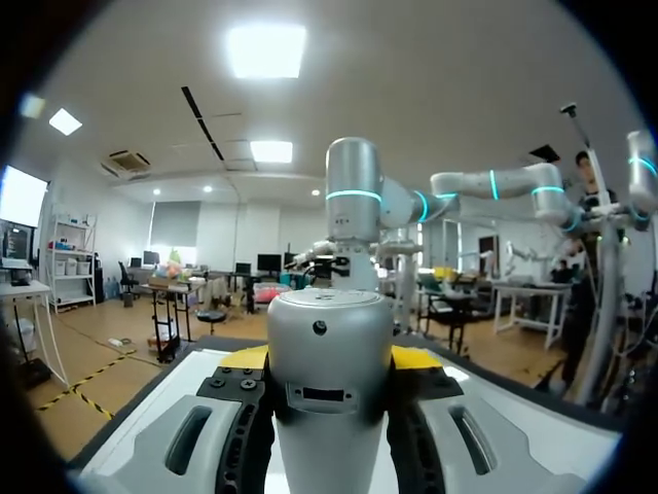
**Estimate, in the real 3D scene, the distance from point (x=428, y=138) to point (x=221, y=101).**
Approximately 2.54m.

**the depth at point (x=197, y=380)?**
Approximately 0.29m.

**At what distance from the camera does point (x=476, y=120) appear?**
Approximately 1.78m.

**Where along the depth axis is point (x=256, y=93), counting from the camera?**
Approximately 1.65m.

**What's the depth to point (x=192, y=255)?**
Approximately 4.03m.

